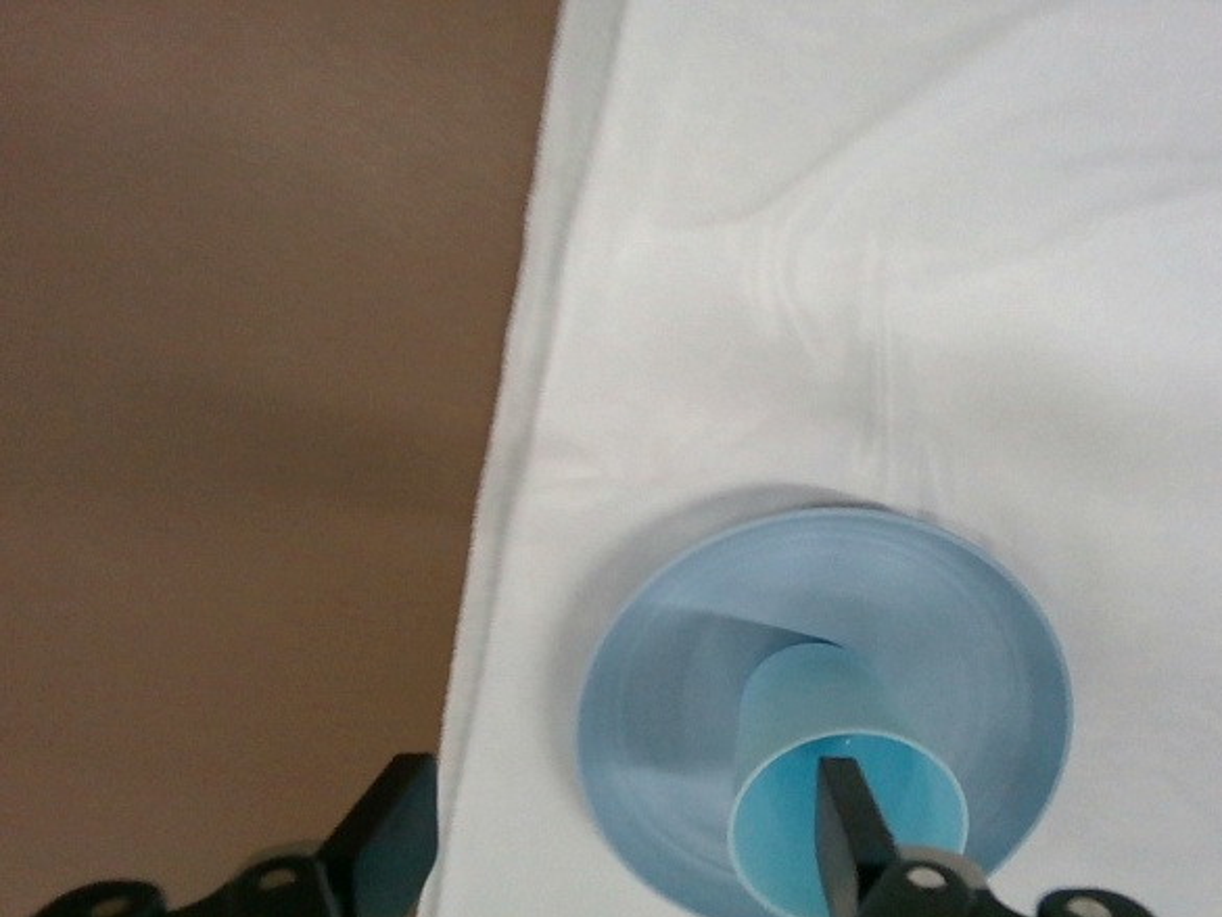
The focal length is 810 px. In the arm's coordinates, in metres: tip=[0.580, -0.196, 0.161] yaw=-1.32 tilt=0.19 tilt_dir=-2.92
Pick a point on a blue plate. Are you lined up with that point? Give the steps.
Blue plate: pixel (880, 583)
Where the gripper would land: (650, 554)
Error right in the picture ≈ 0.090 m
Error up in the picture ≈ -0.011 m
Picture right, in the arm's axes = (cos(yaw), sin(yaw)) = (cos(-1.32), sin(-1.32)) = (0.248, -0.969)
Picture up, in the arm's axes = (-sin(yaw), cos(yaw)) = (0.969, 0.248)
Move = error right × picture right + error up × picture up = 0.090 × (0.248, -0.969) + (-0.011) × (0.969, 0.248) = (0.012, -0.090) m
Target = tip + move = (0.580, -0.196) + (0.012, -0.090) = (0.592, -0.286) m
Length of the move = √(0.012² + (-0.090)²) = 0.091 m
Lined up (within 0.02 m)? 0.091 ≥ 0.02, so no
